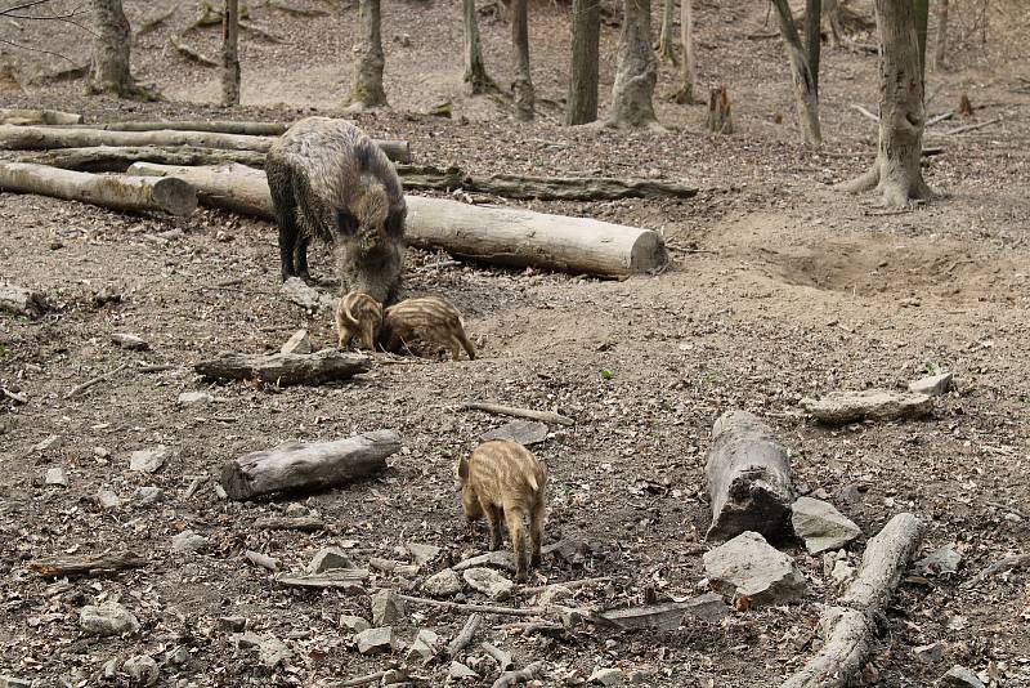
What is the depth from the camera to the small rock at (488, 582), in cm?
495.3
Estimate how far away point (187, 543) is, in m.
5.29
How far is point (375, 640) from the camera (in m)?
4.51
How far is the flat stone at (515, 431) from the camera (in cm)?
650.8
